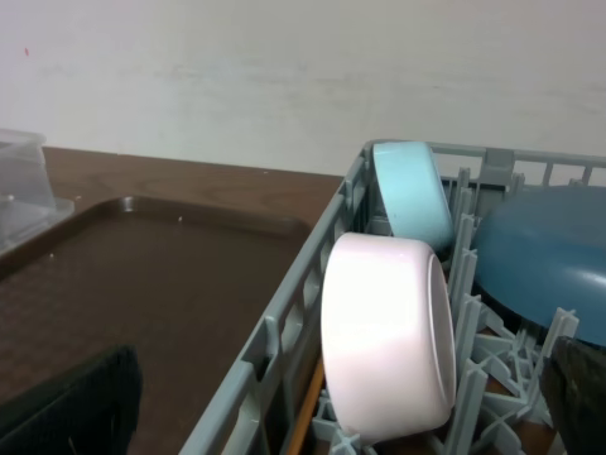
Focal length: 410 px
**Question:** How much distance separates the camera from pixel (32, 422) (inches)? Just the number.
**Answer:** 2.6

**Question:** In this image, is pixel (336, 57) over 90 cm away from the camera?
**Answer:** No

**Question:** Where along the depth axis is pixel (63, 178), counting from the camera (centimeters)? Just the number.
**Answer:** 65.8

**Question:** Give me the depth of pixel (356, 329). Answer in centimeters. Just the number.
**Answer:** 18.5

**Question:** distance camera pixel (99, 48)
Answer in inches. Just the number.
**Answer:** 26.2

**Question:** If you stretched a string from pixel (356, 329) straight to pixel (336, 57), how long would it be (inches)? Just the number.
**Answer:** 18.4

